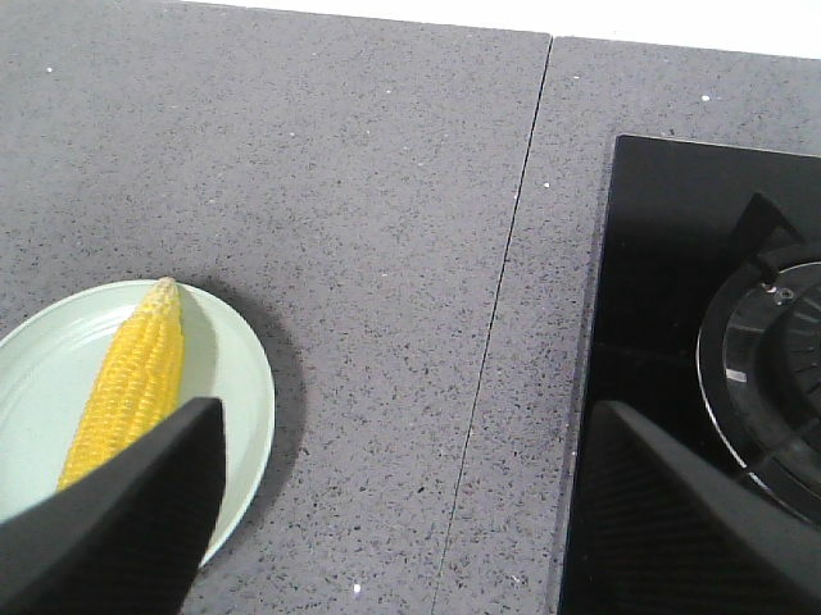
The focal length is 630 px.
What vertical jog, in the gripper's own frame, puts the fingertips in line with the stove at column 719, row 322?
Down 8.4 cm

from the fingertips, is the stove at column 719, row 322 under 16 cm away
No

